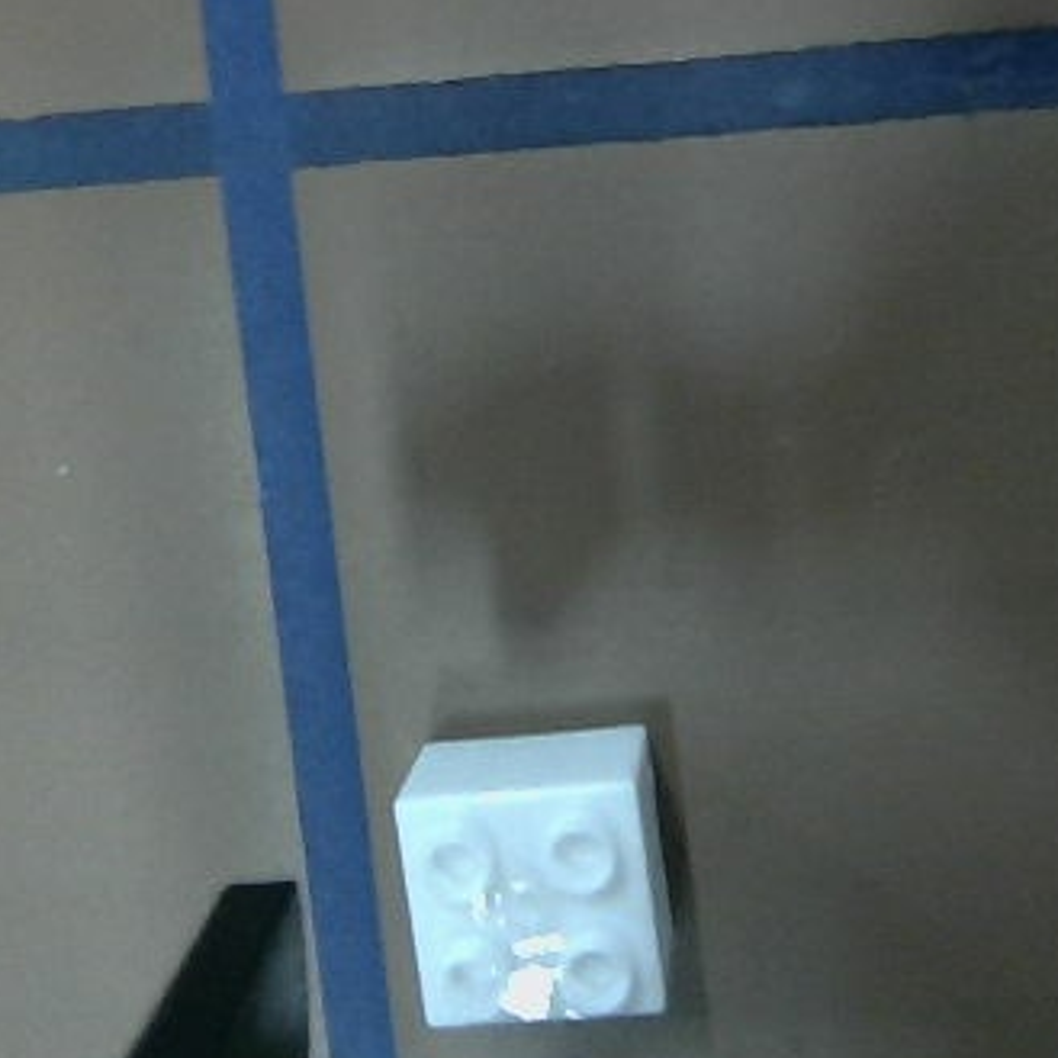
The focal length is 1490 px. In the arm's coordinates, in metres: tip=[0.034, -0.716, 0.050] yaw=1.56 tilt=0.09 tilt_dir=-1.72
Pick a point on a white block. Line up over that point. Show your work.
White block: pixel (532, 860)
Where the gripper would land: (773, 739)
Gap right in the picture: about -0.031 m
Gap up in the picture: about -0.009 m
Picture right, in the arm's axes = (cos(yaw), sin(yaw)) = (cos(1.56), sin(1.56)) = (0.011, 1.000)
Picture up, in the arm's axes = (-sin(yaw), cos(yaw)) = (-1.000, 0.011)
Move = gap right * picture right + gap up * picture up = -0.031 * (0.011, 1.000) + (-0.009) * (-1.000, 0.011) = (0.009, -0.031) m
New position = tip + move = (0.034, -0.716) + (0.009, -0.031) = (0.043, -0.747) m
Length of the move = sqrt(0.009^2 + (-0.031)^2) = 0.032 m
Already lined up (within 0.02 m)? 0.032 >= 0.02, so no
